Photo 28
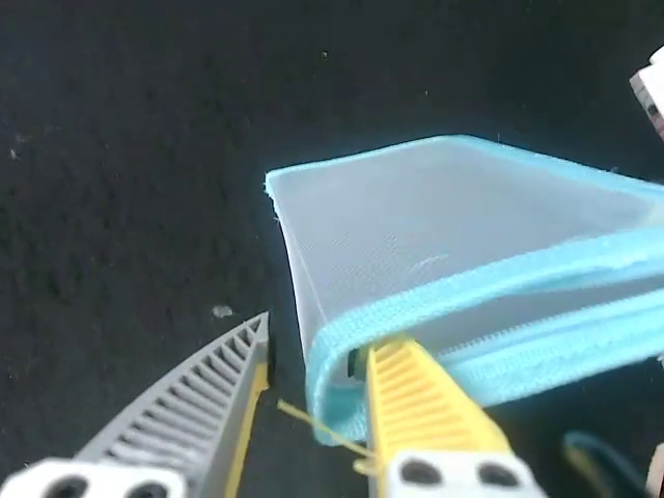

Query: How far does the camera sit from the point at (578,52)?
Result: 0.329 m.
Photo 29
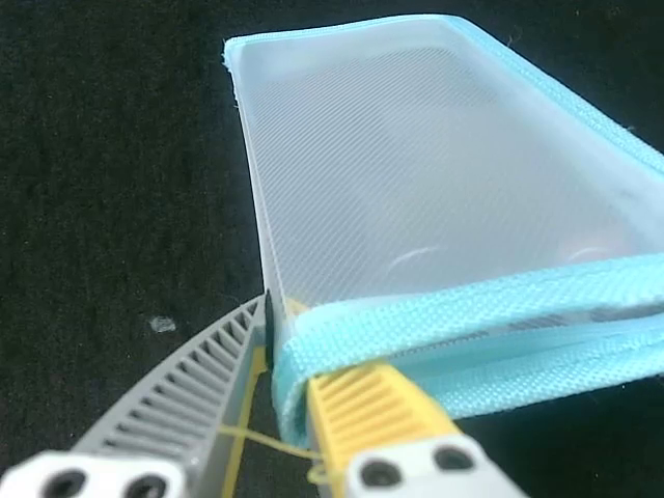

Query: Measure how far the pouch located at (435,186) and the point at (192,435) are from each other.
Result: 0.195 m.
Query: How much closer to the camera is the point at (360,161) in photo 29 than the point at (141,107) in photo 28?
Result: 0.135 m.
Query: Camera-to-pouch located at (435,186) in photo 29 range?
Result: 0.250 m.
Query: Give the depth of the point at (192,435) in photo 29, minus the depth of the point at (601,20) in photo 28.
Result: -0.244 m.
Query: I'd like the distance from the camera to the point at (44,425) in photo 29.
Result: 0.259 m.
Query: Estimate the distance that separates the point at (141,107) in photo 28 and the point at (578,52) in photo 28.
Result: 0.340 m.
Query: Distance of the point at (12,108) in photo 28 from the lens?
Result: 0.423 m.
